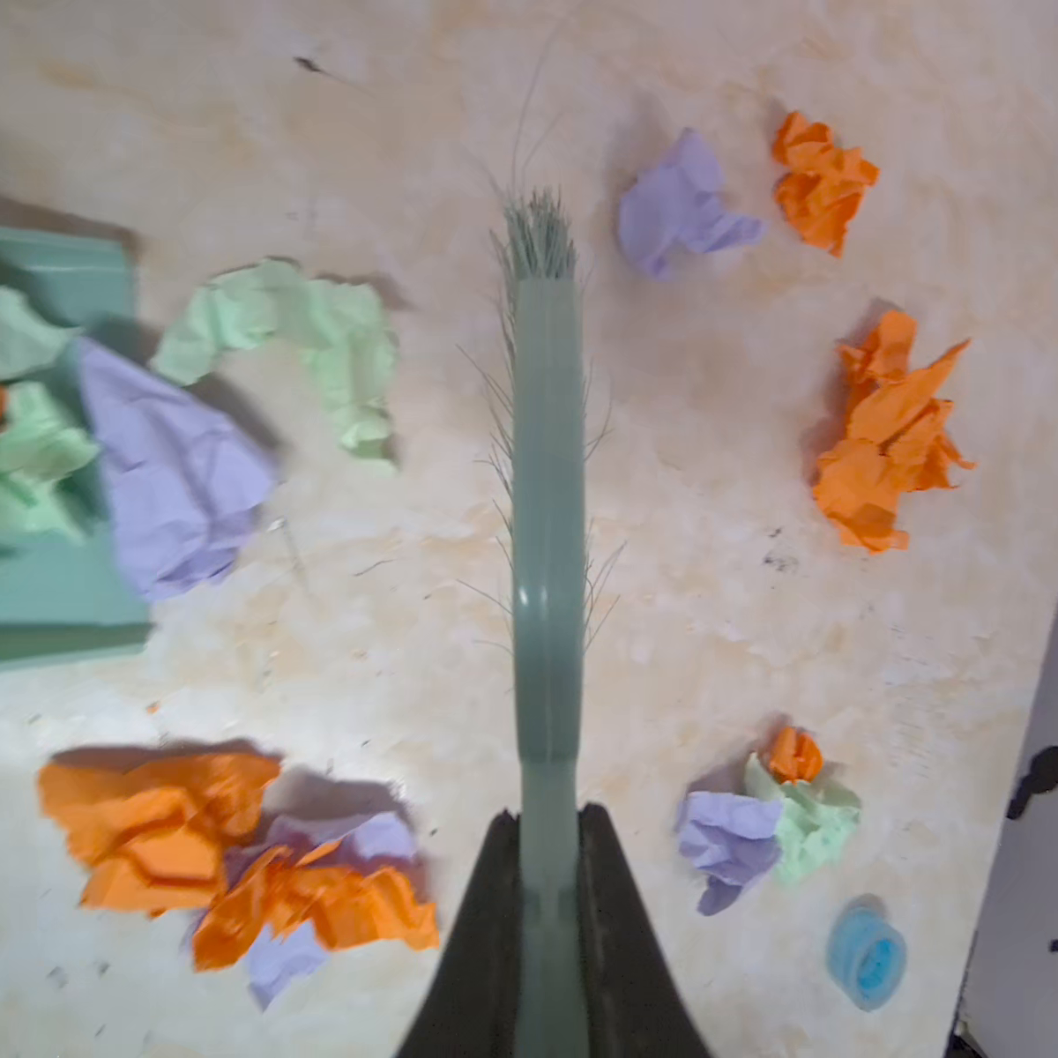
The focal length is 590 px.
**Question:** To pick up the blue cap at (x=866, y=953), how wide is it across? Round it. Write numbers in words.
**Answer:** five centimetres

**Question:** How far back from the lens is the pale green wad at (x=346, y=336)? Round it. Write numbers in words.
**Answer:** twenty-six centimetres

**Question:** Tell me how far into the scene the lavender wad at (x=176, y=485) sits, measured from the camera. Round it. Write numbers in words.
**Answer:** twenty-three centimetres

